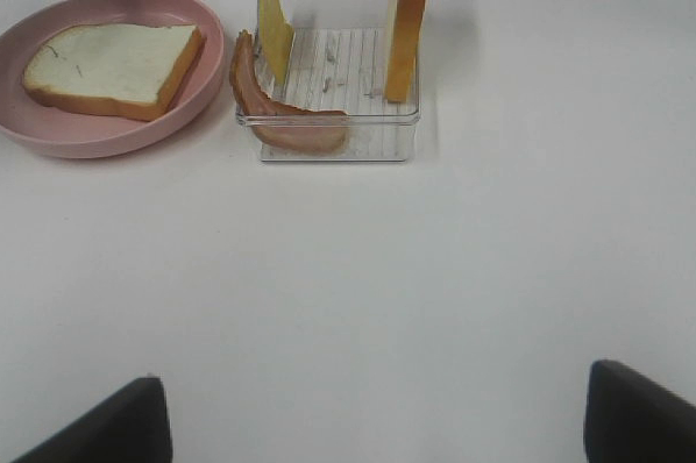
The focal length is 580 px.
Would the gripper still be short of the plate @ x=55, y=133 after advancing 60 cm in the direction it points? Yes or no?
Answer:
no
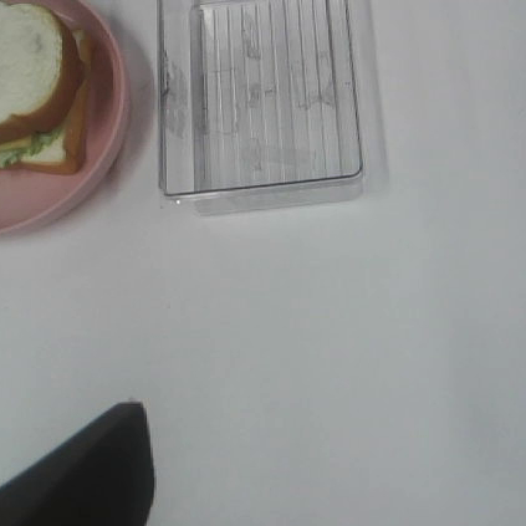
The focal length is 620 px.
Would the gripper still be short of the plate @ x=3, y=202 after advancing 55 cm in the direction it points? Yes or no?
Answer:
no
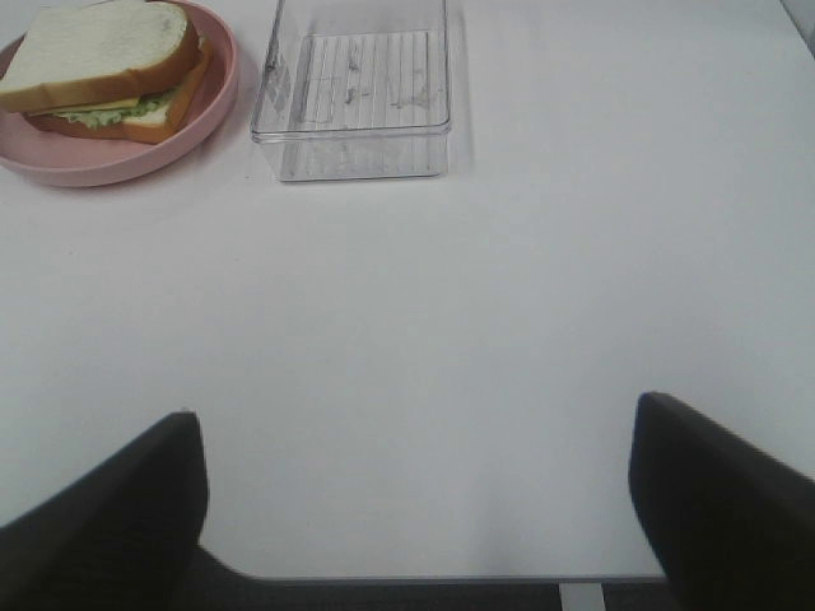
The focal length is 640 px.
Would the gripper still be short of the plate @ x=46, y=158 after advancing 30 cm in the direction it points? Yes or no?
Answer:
yes
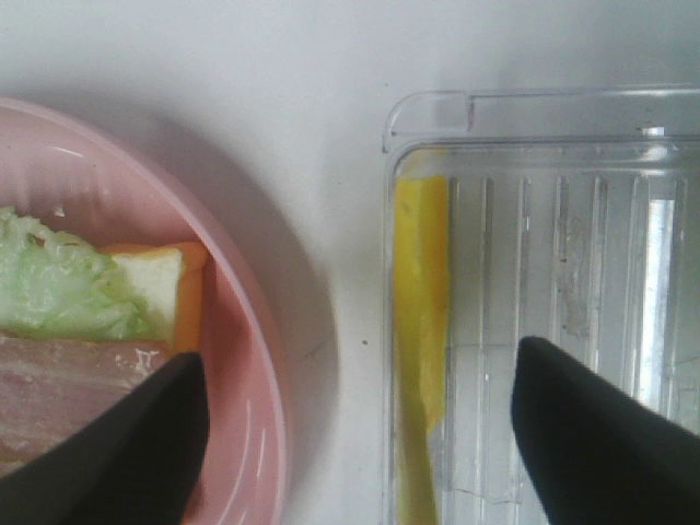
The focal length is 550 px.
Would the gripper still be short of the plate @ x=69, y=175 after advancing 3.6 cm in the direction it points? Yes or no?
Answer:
yes
